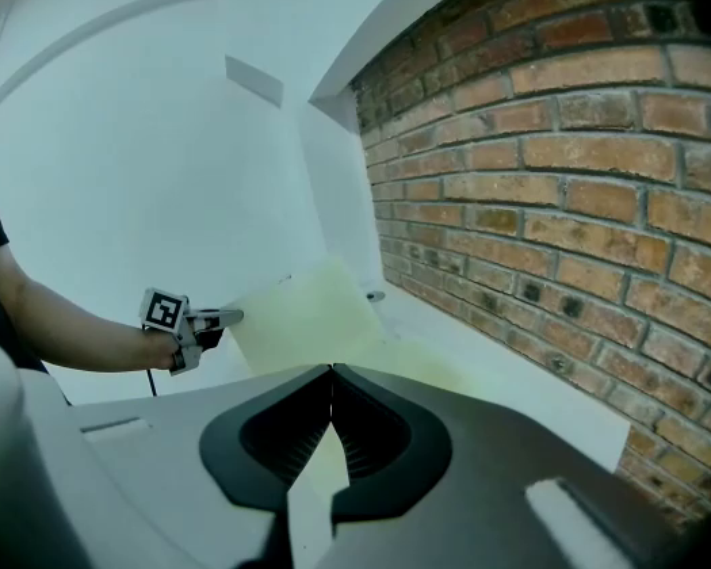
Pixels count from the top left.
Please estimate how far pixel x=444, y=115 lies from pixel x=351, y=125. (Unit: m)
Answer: Best guess: 0.354 m.
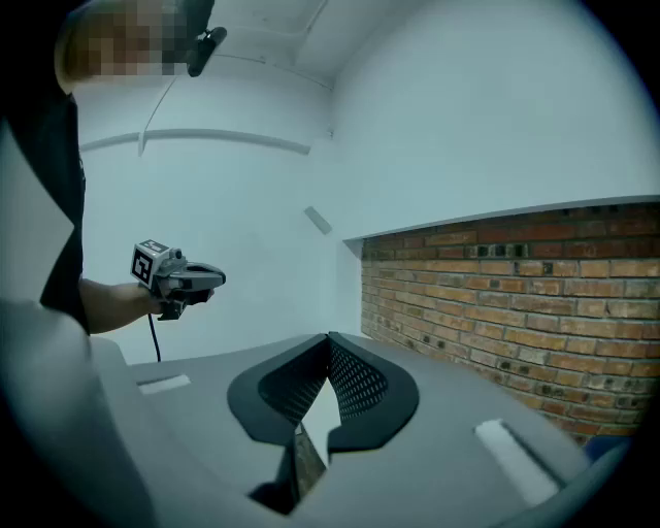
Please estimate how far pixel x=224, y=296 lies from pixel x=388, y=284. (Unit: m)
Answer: Best guess: 0.984 m.
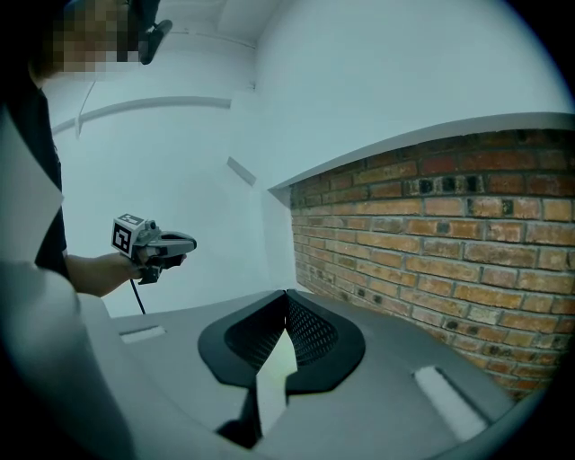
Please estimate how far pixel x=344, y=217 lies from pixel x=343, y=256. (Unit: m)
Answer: Best guess: 0.176 m.
